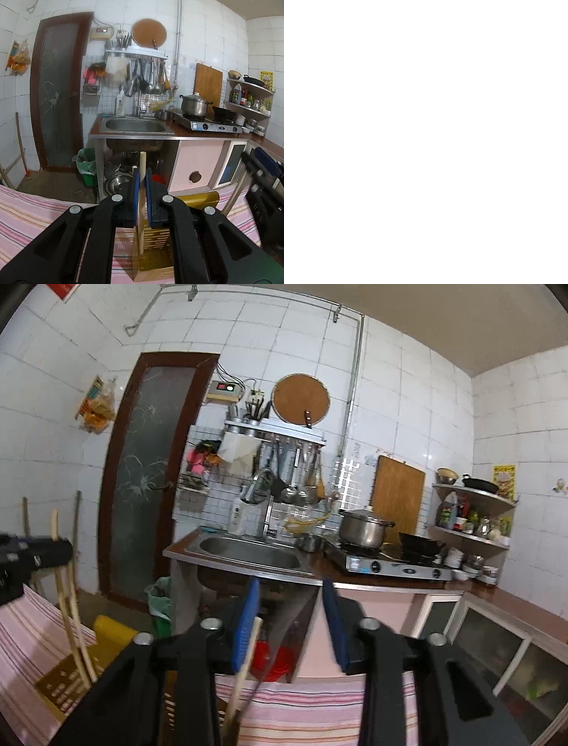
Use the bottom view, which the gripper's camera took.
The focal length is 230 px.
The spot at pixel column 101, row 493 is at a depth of 49.4 inches.
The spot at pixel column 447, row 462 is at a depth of 59.9 inches.
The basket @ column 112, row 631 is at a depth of 4.8 inches.
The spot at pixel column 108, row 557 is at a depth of 51.4 inches.
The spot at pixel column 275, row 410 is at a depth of 51.7 inches.
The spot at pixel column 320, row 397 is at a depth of 52.4 inches.
